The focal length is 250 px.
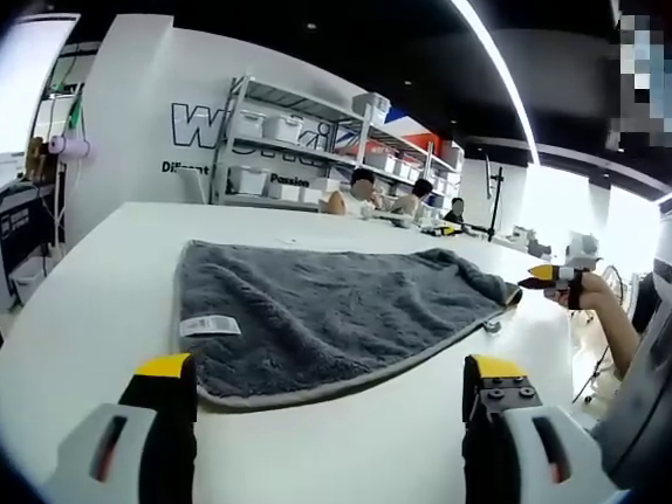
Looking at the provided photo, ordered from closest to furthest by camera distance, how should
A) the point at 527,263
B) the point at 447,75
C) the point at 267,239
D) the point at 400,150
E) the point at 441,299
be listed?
the point at 441,299 → the point at 267,239 → the point at 527,263 → the point at 447,75 → the point at 400,150

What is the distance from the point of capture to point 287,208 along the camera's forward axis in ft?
8.52

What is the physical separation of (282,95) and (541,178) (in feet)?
19.68

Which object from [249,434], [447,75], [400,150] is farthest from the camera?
[400,150]

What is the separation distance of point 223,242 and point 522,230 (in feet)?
13.28

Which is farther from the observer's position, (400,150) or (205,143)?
(400,150)

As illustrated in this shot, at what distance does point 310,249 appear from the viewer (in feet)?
1.74

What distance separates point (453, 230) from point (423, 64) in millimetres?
2641

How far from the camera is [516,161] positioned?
15.570 ft

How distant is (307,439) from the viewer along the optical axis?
110 mm

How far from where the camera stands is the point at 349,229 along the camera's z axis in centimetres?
91.3

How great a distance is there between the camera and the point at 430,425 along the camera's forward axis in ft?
0.42

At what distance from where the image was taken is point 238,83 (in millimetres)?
1925

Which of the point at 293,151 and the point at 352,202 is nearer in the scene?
the point at 352,202

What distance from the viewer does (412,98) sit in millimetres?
3383

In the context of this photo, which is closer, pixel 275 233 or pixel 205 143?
pixel 275 233

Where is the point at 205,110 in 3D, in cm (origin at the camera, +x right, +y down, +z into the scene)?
(-135.9, -145.1, 198.8)

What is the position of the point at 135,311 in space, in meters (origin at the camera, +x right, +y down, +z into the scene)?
(-0.194, 0.059, 0.175)

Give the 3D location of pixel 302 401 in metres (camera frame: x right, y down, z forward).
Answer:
(-0.022, 0.098, 0.140)

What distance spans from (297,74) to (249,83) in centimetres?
98.8

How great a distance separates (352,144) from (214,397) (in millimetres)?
3366

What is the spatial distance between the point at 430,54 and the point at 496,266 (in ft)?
9.78

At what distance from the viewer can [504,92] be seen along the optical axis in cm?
251.1
